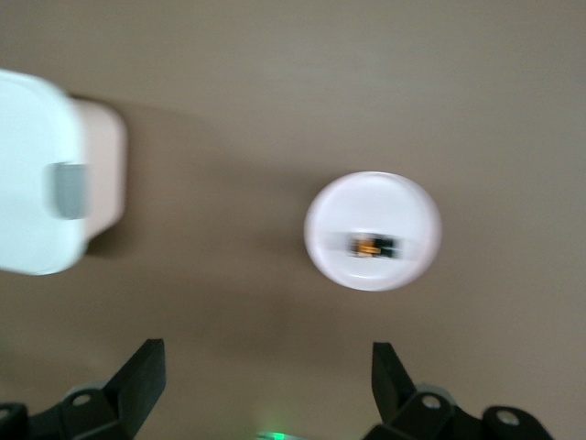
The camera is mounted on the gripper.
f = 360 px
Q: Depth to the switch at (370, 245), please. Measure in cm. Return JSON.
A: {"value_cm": 51.5}
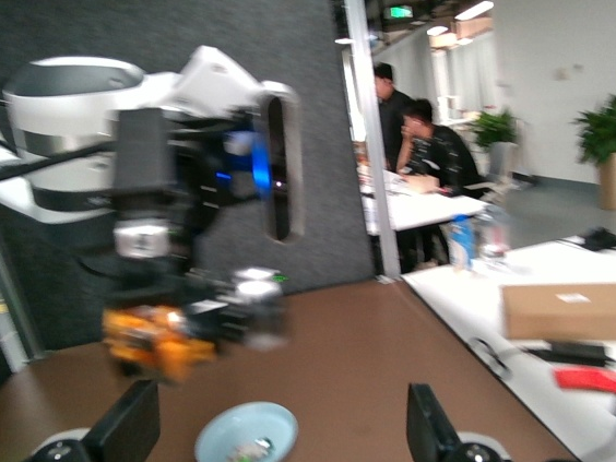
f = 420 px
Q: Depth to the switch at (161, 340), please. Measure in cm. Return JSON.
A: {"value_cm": 18.3}
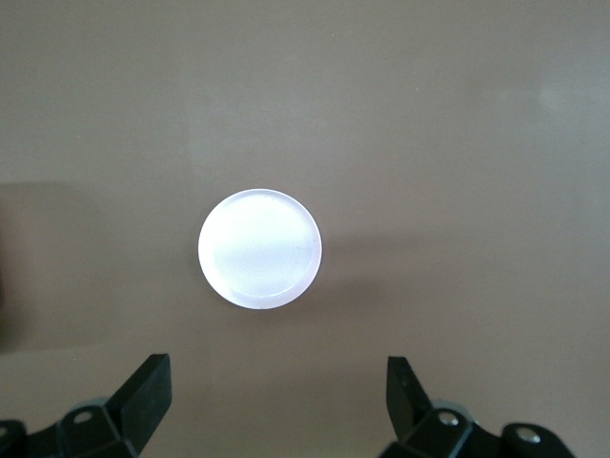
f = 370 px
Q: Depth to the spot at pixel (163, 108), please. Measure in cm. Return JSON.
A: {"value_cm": 53.8}
